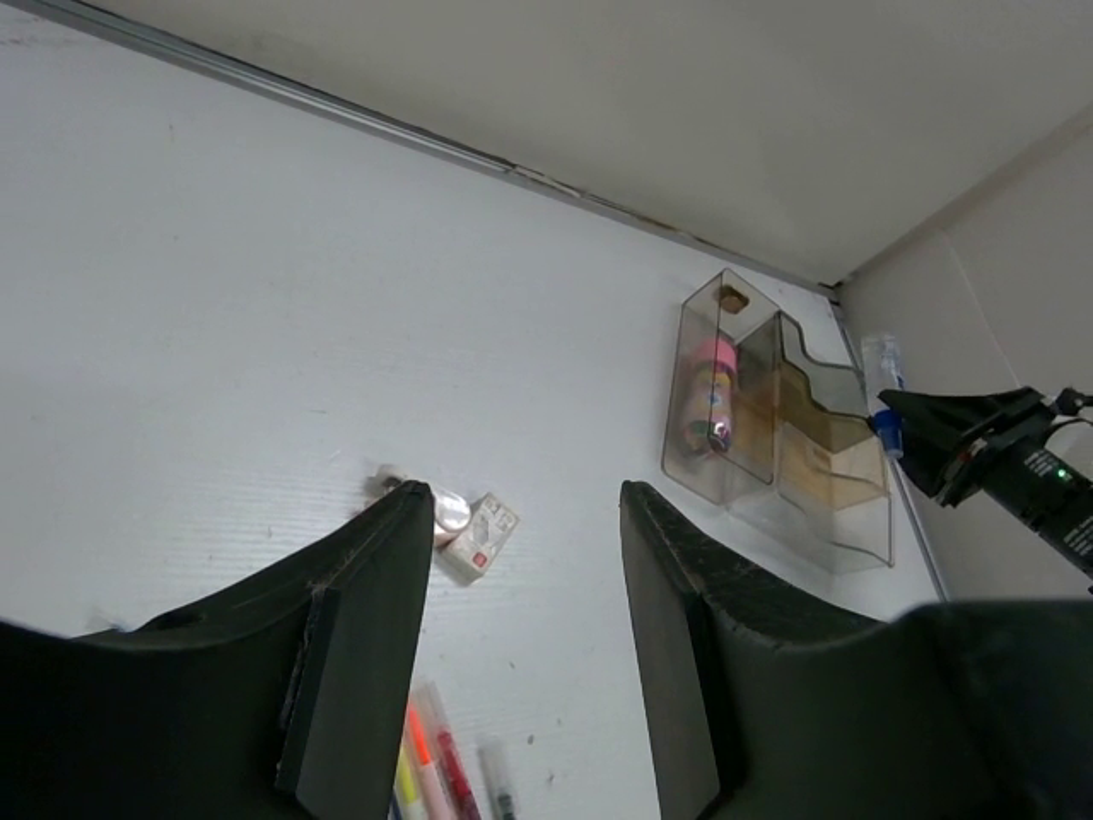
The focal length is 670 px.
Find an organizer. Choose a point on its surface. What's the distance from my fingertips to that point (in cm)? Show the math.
Where the fingertips would meet: pixel (525, 493), depth ≈ 14.9 cm
Organizer: pixel (769, 436), depth ≈ 63.1 cm
Forward = object depth - fingertip depth = 63.1 - 14.9 = 48.2 cm
Right of the fingertips ≈ 21.2 cm
Down from the fingertips ≈ -0.1 cm
Straight-line distance = √(forward² + right² + down²) = √(48.2² + 21.2² + (-0.1)²) = 52.7 cm
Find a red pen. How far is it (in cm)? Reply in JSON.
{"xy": [434, 716], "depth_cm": 39.7}
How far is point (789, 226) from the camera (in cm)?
85.0
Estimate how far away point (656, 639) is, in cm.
10.2
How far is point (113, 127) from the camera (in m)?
0.450
